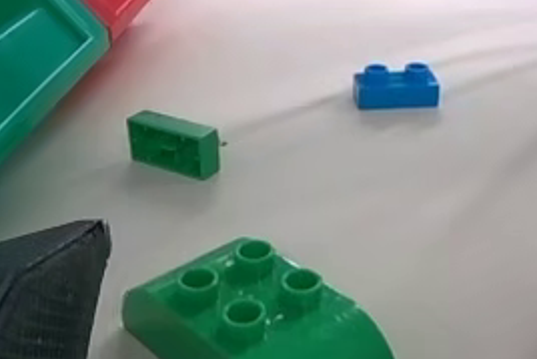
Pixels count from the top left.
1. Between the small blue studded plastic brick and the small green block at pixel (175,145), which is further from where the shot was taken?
The small blue studded plastic brick.
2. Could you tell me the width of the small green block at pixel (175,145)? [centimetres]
1.8 centimetres.
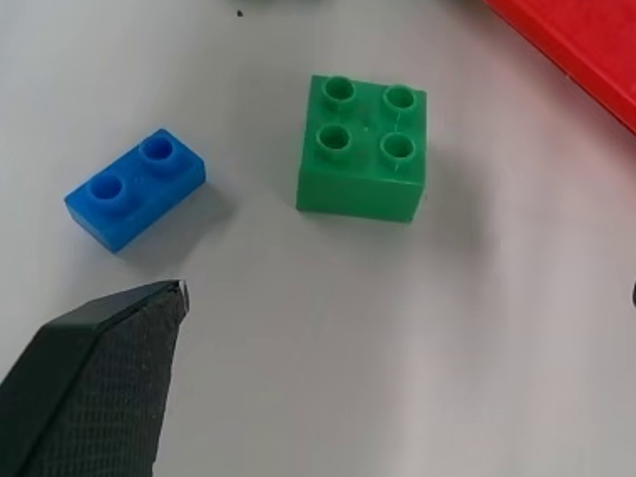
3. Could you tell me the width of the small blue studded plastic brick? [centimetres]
1.8 centimetres.
